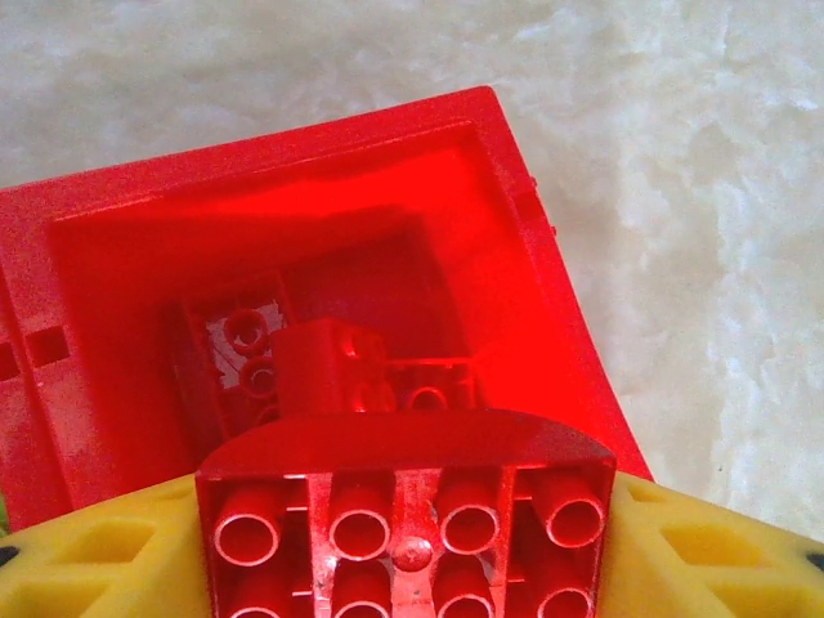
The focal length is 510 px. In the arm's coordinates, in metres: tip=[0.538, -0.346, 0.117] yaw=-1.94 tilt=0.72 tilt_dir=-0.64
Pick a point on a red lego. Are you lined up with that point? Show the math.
Red lego: at (406, 516)
Spot straight below the gripper: (407, 498)
Error right in the picture ≈ -0.005 m
Error up in the picture ≈ 0.000 m
Picture right, in the arm's axes = (cos(yaw), sin(yaw)) = (cos(-1.94), sin(-1.94)) = (-0.361, -0.933)
Picture up, in the arm's axes = (-sin(yaw), cos(yaw)) = (0.933, -0.361)
Move = error right * picture right + error up * picture up = -0.005 * (-0.361, -0.933) + 0.000 * (0.933, -0.361) = (0.002, 0.005) m
New position = tip + move = (0.538, -0.346) + (0.002, 0.005) = (0.540, -0.341) m
Length of the move = sqrt(0.002^2 + 0.005^2) = 0.005 m
Lined up (within 0.02 m)? 0.005 < 0.02, so yes
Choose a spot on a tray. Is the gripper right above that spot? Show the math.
Tray: at (554, 323)
Spot straight below the gripper: (407, 498)
Error right in the picture ≈ 0.041 m
Error up in the picture ≈ 0.038 m
Picture right, in the arm's axes = (cos(yaw), sin(yaw)) = (cos(-1.94), sin(-1.94)) = (-0.361, -0.933)
Picture up, in the arm's axes = (-sin(yaw), cos(yaw)) = (0.933, -0.361)
Move = error right * picture right + error up * picture up = 0.041 * (-0.361, -0.933) + 0.038 * (0.933, -0.361) = (0.021, -0.052) m
New position = tip + move = (0.538, -0.346) + (0.021, -0.052) = (0.559, -0.398) m
Length of the move = sqrt(0.021^2 + (-0.052)^2) = 0.056 m
Lined up (within 0.02 m)? 0.056 >= 0.02, so no
